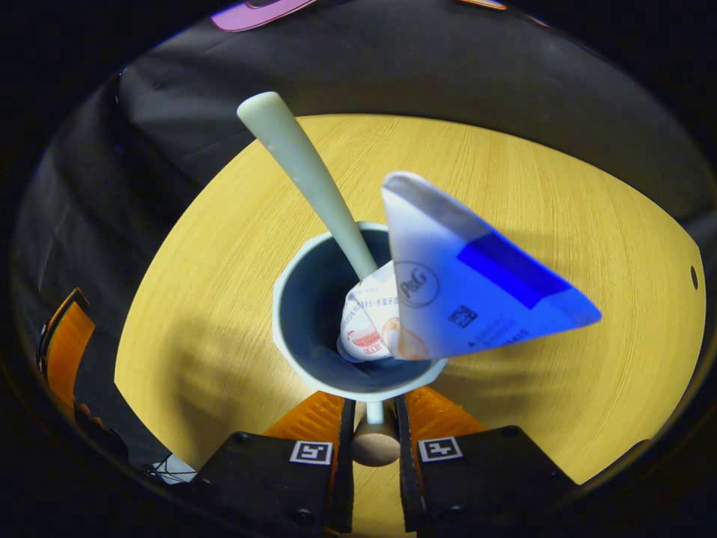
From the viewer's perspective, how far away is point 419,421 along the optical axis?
83 mm

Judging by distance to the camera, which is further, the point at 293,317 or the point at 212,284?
the point at 212,284

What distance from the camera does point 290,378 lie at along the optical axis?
0.208 metres

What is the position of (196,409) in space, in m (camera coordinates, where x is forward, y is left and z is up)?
(0.207, 0.220, -0.206)

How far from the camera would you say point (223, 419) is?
19.7cm

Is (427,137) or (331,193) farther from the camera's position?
(427,137)

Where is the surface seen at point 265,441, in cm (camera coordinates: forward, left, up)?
(6.4, 3.8, -7.4)

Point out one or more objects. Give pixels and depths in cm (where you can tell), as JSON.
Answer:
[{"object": "toothpaste", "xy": [468, 291]}, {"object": "toothbrush", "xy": [300, 169], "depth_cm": 6.4}, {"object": "cup", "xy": [310, 329]}, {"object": "desktop", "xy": [566, 223], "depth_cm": 21.0}]

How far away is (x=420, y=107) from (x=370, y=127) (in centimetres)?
10.5

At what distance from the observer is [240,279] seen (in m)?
0.273

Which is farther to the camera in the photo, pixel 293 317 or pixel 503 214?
pixel 503 214

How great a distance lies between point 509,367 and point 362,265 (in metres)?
0.179

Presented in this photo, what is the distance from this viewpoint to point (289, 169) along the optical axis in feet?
0.211

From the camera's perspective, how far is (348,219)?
85 millimetres

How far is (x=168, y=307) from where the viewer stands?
0.946 feet

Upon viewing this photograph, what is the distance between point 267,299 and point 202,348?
127 millimetres

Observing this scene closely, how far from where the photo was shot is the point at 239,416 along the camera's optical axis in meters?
0.196

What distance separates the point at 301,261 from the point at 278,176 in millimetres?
320
